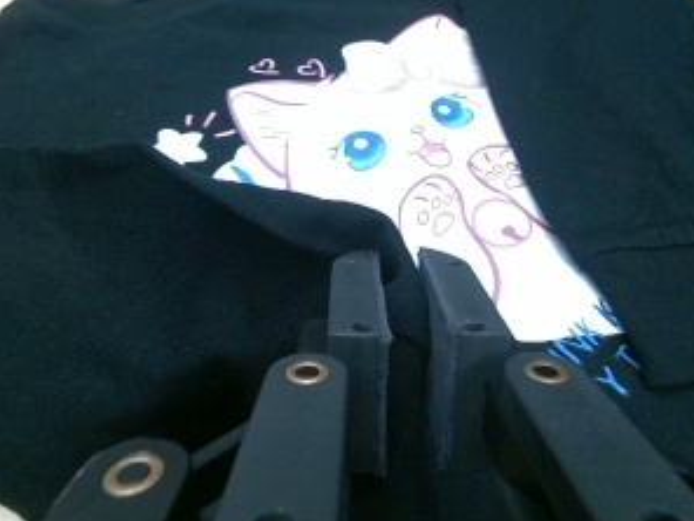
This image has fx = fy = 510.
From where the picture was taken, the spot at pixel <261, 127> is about 0.231 metres away.
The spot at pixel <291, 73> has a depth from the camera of 0.250 metres.
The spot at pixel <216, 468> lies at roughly 0.064 metres from the camera.
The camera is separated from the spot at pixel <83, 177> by 0.167 metres.
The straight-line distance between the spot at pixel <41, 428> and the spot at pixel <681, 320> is 0.196 metres.
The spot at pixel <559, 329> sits 0.177 metres from the camera.
